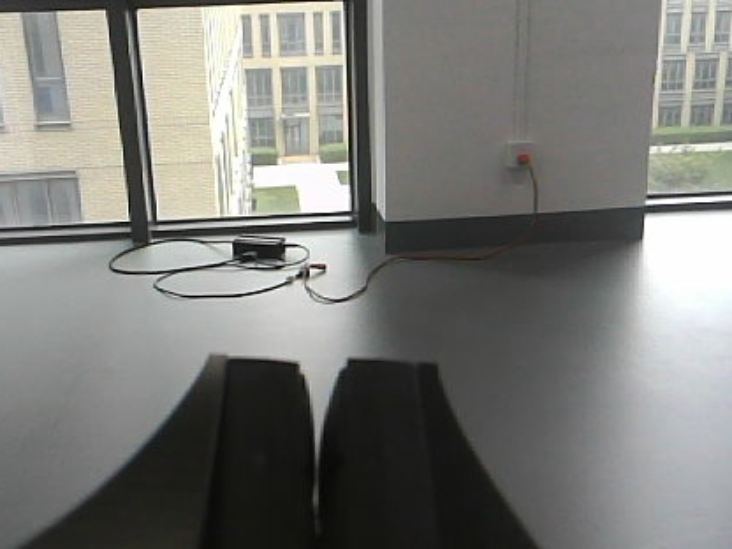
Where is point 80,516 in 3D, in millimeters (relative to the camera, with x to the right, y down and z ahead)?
(-28, 24, 86)

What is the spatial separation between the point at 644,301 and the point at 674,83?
103.6cm

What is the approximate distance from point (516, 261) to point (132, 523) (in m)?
2.699

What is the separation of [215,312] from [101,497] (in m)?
2.343

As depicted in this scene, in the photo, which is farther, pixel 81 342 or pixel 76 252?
pixel 76 252

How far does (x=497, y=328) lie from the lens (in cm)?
228.1

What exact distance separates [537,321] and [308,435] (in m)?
2.268

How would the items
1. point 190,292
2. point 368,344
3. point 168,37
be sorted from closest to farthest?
point 368,344 < point 190,292 < point 168,37

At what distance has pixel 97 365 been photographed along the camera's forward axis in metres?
2.115

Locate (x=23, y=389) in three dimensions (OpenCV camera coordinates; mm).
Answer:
(-801, 271, 2012)

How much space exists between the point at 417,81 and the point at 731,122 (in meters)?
1.228

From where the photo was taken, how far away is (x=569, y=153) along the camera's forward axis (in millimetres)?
2801

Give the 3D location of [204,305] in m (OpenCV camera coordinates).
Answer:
(-0.452, 0.088, 2.443)

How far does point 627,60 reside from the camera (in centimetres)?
273.4

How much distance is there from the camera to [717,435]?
71.27 inches

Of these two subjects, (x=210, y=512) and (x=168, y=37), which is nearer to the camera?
(x=210, y=512)

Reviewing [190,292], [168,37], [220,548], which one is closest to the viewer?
[220,548]

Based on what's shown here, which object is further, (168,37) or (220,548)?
(168,37)

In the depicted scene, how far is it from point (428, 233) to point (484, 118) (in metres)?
0.401

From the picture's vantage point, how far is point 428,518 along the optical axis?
0.290 ft

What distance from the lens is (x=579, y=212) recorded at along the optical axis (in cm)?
286.8

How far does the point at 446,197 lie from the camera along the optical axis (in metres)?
2.790

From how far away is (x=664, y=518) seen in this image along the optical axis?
1.573 m
